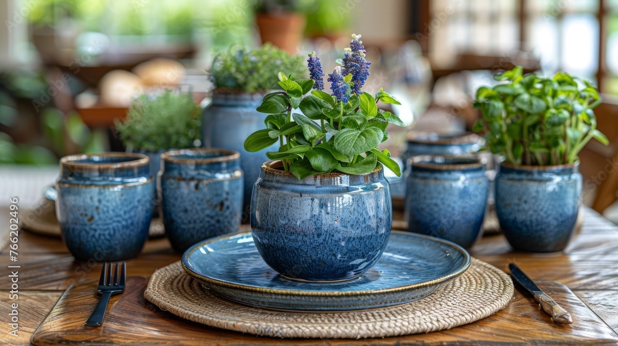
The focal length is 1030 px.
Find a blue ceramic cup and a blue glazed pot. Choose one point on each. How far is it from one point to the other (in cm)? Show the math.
Blue ceramic cup: pixel (104, 204), depth ~ 118.6 cm
Blue glazed pot: pixel (320, 223), depth ~ 99.5 cm
Gap in the image plane ~ 24.7 cm
Depth gap = 118.6 - 99.5 = 19.1 cm
Distance = sqrt(gap in the image plane**2 + depth gap**2) = sqrt(24.7**2 + 19.1**2) = 31.2 cm
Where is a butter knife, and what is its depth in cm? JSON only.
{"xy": [541, 296], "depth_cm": 103.3}
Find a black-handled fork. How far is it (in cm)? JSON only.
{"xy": [107, 290], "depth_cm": 106.5}
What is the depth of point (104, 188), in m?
1.180
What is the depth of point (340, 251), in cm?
100.4
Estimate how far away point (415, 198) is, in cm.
127.1
